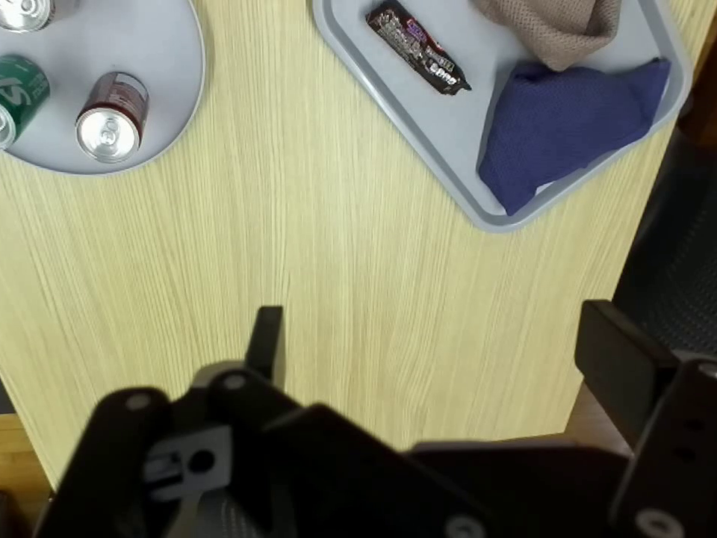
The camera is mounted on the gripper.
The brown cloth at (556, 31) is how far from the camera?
22.4 in.

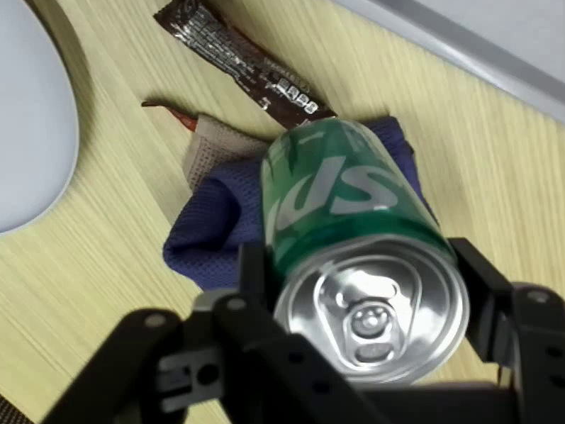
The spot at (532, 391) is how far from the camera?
3.5 in.

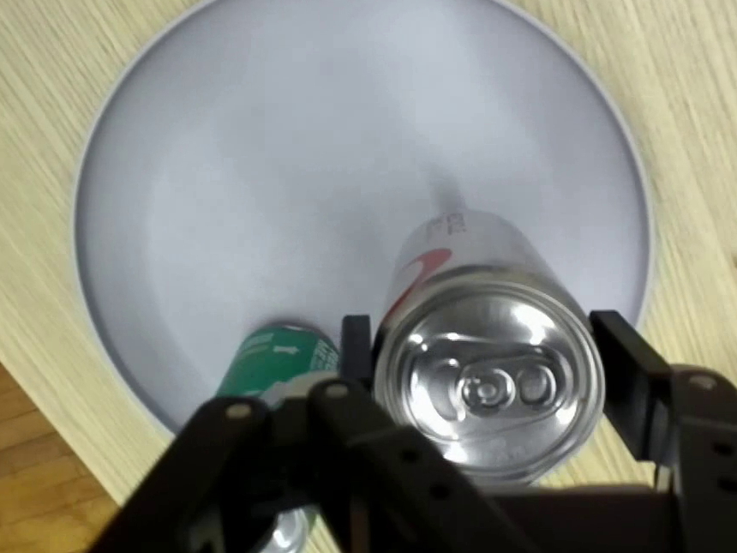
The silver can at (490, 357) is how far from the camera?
5.8 in.

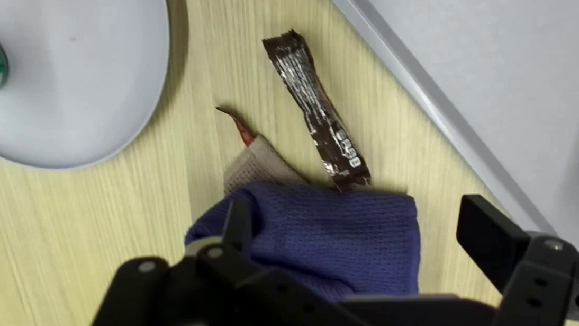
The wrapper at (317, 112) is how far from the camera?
11.6 in.

